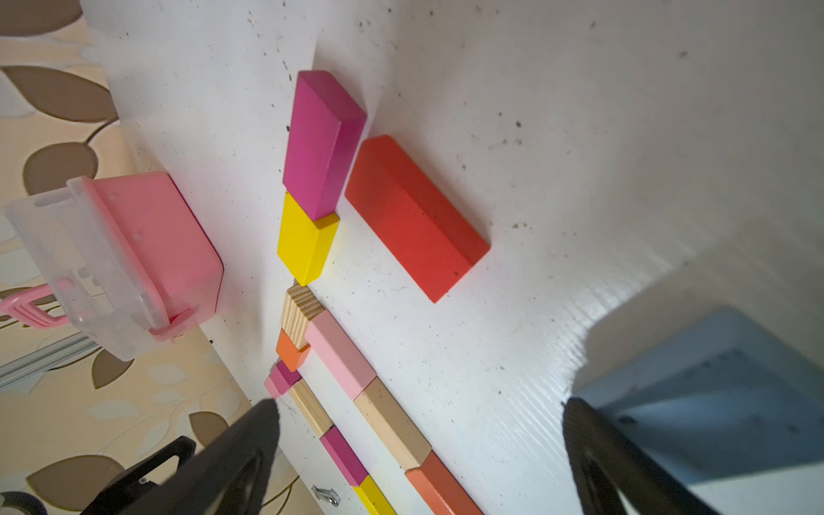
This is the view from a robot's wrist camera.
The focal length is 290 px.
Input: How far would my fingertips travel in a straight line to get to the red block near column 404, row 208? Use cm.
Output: 6.8 cm
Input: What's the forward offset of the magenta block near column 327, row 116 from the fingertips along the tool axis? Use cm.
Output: 6.3 cm
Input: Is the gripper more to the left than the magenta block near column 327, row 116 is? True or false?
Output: false
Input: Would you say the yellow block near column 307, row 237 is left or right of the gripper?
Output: left
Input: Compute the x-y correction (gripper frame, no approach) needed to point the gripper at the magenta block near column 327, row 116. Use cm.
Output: 3.7 cm to the left; 8.2 cm up
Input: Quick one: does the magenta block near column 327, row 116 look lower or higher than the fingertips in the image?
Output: higher
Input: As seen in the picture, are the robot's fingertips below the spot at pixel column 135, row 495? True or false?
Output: false
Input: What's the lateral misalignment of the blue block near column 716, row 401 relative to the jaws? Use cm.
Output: 7.3 cm to the right
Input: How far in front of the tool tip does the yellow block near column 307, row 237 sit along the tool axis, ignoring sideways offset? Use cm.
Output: 8.5 cm
